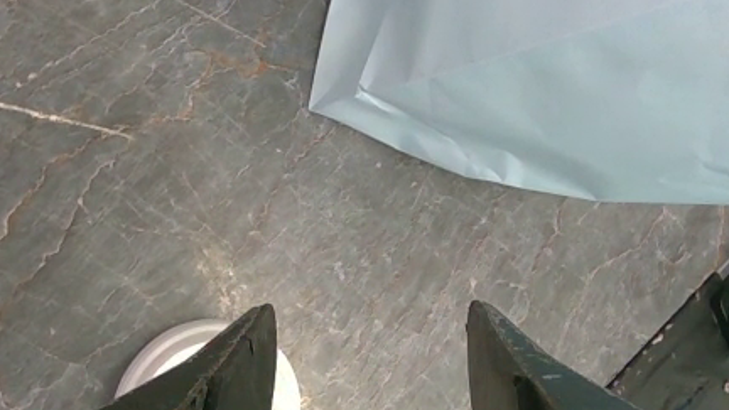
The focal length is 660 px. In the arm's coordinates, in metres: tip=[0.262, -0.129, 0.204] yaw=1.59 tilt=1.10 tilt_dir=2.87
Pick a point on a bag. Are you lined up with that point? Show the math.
Bag: at (621, 14)
Where the gripper would land if it went straight down: (176, 325)
Error right in the picture ≈ 0.101 m
Error up in the picture ≈ 0.101 m
Picture right, in the arm's axes = (cos(yaw), sin(yaw)) = (cos(1.59), sin(1.59)) = (-0.019, 1.000)
Picture up, in the arm's axes = (-sin(yaw), cos(yaw)) = (-1.000, -0.019)
Move = error right · picture right + error up · picture up = 0.101 · (-0.019, 1.000) + 0.101 · (-1.000, -0.019) = (-0.103, 0.099) m
Goal = tip + move = (0.262, -0.129) + (-0.103, 0.099) = (0.159, -0.030) m
Distance to move = √((-0.103)² + 0.099²) = 0.143 m
Lined up (within 0.02 m)? 0.143 ≥ 0.02, so no
